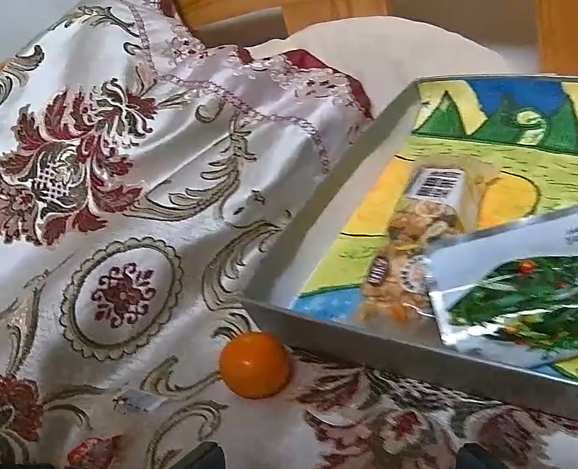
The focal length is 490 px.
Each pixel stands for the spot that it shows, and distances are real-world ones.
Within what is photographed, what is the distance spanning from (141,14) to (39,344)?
1.232 feet

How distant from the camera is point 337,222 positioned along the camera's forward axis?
31.6 centimetres

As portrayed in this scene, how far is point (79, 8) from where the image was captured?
1.489 feet

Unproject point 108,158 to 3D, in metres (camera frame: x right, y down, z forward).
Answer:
(-0.150, -0.068, 0.391)

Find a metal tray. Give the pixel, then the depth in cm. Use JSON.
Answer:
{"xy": [400, 364], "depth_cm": 20.1}

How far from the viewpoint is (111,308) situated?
0.905ft

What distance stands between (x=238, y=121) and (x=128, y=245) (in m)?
0.163

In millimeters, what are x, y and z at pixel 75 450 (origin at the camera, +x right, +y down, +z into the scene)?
(-113, 105, 219)

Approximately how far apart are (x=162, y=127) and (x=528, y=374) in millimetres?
340

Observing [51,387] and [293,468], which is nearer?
[293,468]

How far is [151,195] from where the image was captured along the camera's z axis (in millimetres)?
332

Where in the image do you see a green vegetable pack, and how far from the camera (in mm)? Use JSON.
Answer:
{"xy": [545, 289], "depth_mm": 173}

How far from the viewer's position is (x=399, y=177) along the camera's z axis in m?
0.341

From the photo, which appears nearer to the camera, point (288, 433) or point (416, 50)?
point (288, 433)

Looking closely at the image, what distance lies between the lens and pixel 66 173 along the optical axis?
40.1 cm

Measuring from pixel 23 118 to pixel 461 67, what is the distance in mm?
396

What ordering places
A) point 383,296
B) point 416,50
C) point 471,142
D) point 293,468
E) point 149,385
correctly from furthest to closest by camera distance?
point 416,50 → point 471,142 → point 149,385 → point 383,296 → point 293,468

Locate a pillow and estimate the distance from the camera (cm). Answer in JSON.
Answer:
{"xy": [387, 52], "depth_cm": 42.3}

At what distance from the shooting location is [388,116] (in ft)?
1.192

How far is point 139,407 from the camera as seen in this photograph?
0.774ft

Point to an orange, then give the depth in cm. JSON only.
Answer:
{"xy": [255, 366], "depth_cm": 22.1}
